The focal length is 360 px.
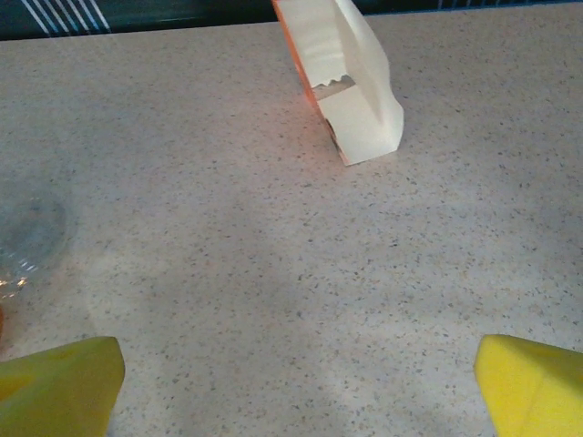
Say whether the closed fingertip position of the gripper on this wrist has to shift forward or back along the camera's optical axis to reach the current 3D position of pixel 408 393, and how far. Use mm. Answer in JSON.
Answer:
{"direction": "forward", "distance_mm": 160}

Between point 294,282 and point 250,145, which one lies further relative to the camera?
point 250,145

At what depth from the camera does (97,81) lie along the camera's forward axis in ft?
1.61

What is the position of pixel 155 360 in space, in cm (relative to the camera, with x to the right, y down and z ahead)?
(-11.2, 11.3, 29.0)

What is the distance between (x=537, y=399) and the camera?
71 millimetres

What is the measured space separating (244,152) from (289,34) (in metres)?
0.13

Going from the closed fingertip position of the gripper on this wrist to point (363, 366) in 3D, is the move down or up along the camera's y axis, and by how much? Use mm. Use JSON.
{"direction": "down", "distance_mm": 74}

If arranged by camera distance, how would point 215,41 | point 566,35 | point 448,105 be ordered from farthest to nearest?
1. point 215,41
2. point 566,35
3. point 448,105

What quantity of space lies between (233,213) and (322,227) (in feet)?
0.29

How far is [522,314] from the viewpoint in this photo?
0.27m

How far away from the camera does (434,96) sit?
1.290ft

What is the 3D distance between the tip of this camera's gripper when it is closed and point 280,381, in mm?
197

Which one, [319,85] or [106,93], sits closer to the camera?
[319,85]

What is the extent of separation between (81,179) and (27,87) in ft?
0.75

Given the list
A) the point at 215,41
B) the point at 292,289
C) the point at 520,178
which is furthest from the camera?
the point at 215,41

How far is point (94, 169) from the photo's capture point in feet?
1.33

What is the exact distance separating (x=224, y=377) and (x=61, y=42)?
583 mm

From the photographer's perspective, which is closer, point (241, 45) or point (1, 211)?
point (1, 211)

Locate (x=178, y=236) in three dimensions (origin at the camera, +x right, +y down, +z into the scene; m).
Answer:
(-0.111, 0.014, 0.346)

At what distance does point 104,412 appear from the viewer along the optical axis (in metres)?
0.09

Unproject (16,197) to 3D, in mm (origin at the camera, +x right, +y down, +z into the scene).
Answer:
(-315, -29, 402)

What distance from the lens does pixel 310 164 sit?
0.37m

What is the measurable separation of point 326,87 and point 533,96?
0.22 m

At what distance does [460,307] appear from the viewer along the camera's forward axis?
0.28 m

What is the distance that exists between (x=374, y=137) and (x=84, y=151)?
340 mm

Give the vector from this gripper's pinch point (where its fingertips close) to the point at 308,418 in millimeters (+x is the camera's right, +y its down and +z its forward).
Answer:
(10, 106, 161)

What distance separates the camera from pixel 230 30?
50.8 centimetres
